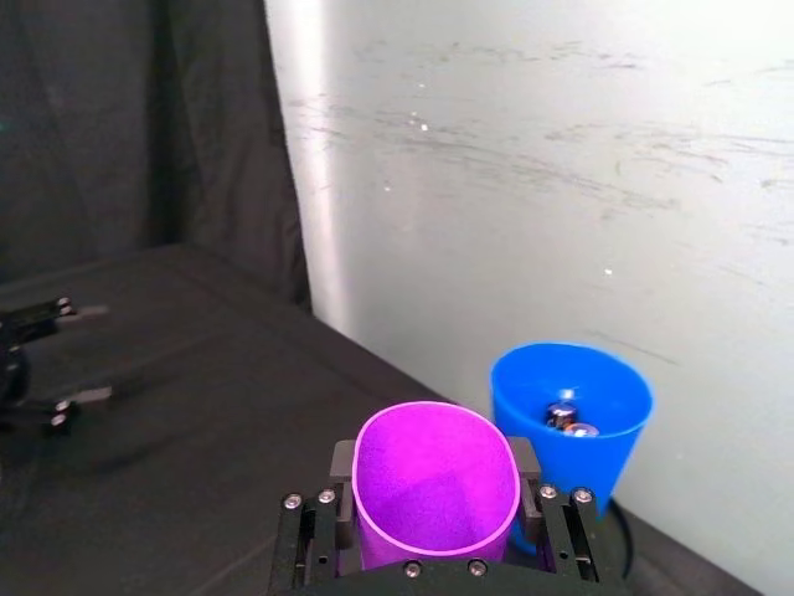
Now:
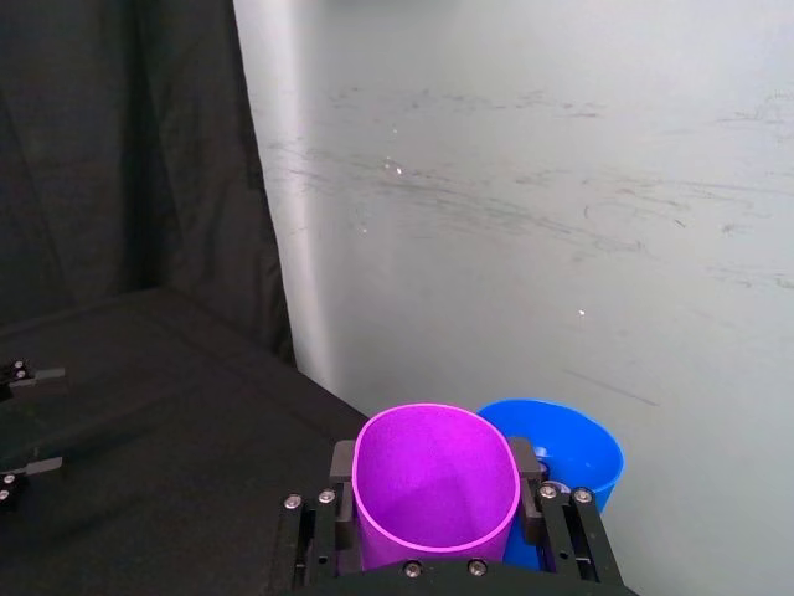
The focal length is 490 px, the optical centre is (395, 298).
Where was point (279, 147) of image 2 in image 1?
[301, 104]
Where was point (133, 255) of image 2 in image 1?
[157, 209]
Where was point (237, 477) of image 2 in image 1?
[269, 419]
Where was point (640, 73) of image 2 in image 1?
[685, 20]
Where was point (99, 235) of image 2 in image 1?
[124, 188]
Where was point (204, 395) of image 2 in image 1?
[232, 344]
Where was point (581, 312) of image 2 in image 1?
[607, 271]
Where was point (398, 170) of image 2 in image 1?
[424, 127]
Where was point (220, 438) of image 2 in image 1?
[250, 384]
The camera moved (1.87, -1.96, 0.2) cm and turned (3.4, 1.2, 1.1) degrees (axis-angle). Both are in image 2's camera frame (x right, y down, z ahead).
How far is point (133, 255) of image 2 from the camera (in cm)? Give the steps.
Match in image 1: (157, 209)
Lens distortion: small
Without the rotation = (157, 209) rotated by (-3.4, -1.2, -1.1) degrees = (145, 243)
Parallax in x = 145 − 133 = 12 px
Pixels from centre = 145 − 395 = -250 px
Depth = (focal length × move right − pixels from centre × move ahead) / parallax = (490 × 1.87 − (-250) × 0.2) / 12 = (916.3 − (-50)) / 12 = 966.3 / 12 = 80.5 cm
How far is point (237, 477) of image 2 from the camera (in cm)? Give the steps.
Match in image 1: (269, 419)
Lens distortion: small
Without the rotation = (269, 419) rotated by (-3.4, -1.2, -1.1) degrees = (258, 454)
Parallax in y = 454 − 477 = -23 px
Pixels from centre = 454 − 298 = 156 px
Depth = (focal length × move down − pixels from centre × move ahead) / parallax = (490 × (-1.96) − 156 × 0.2) / (-23) = (-960.4 − 31.2) / (-23) = -991.6 / (-23) = 43.1 cm
